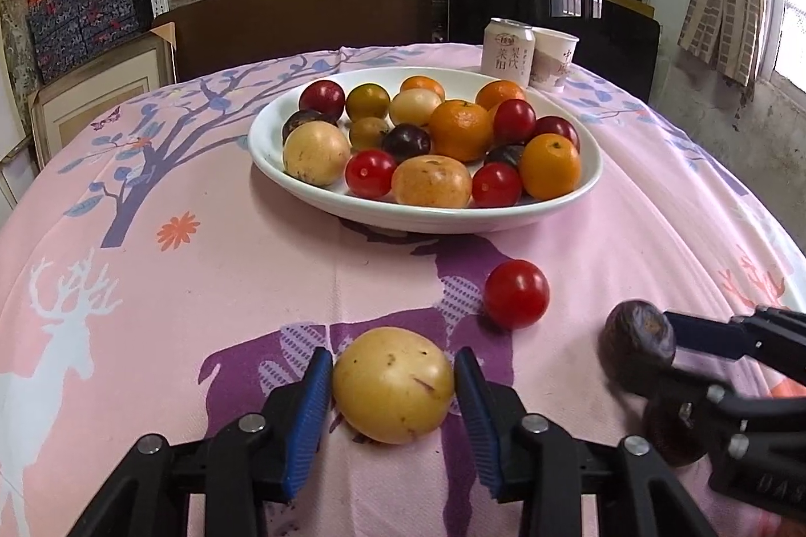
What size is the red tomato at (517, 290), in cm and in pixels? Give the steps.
Real size ≈ 3.0 cm
Opposite edges: (517, 259), (517, 328)
Size in the image = 328 - 259 = 69 px
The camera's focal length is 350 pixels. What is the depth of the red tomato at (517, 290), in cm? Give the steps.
Distance = focal length · real size / size in the image = 350 · 3.0 / 69 = 15.2 cm
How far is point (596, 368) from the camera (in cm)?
13.9
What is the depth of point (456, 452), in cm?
11.8
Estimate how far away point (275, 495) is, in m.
0.062
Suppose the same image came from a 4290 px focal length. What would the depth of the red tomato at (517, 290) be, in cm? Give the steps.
Distance = focal length · real size / size in the image = 4290 · 3.0 / 69 = 186.5 cm
